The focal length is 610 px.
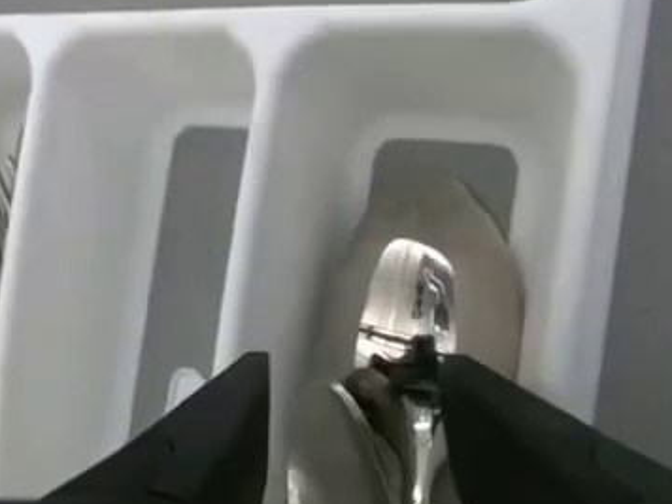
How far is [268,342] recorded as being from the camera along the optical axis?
12.8 centimetres

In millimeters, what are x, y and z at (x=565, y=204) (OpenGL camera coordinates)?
(37, 8, -102)

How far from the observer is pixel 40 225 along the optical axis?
0.141m

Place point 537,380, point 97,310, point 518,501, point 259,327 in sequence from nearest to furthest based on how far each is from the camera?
point 518,501
point 537,380
point 259,327
point 97,310

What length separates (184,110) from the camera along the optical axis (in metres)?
0.163

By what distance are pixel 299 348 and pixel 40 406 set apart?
0.069 meters

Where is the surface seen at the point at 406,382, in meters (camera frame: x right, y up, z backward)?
(0.015, -0.028, -0.130)

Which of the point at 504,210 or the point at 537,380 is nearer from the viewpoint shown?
the point at 537,380

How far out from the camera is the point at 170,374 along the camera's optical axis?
0.165 m

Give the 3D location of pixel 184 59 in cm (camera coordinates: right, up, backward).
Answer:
(-3.4, 4.3, -13.6)

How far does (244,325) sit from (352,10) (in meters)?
0.064

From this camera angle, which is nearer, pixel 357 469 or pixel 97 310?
pixel 357 469

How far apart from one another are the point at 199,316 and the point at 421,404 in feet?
0.220

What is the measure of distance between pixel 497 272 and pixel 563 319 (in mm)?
34

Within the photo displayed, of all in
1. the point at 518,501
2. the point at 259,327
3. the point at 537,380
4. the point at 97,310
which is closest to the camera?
the point at 518,501

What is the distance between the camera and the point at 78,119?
0.148m

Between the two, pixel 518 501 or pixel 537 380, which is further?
pixel 537 380

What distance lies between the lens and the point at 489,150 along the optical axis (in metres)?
0.142

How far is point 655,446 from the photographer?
0.425 feet

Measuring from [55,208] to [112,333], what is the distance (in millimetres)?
40

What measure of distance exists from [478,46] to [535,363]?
0.190 feet

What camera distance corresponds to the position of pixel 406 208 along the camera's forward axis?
14.3 centimetres

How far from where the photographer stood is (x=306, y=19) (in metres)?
0.119
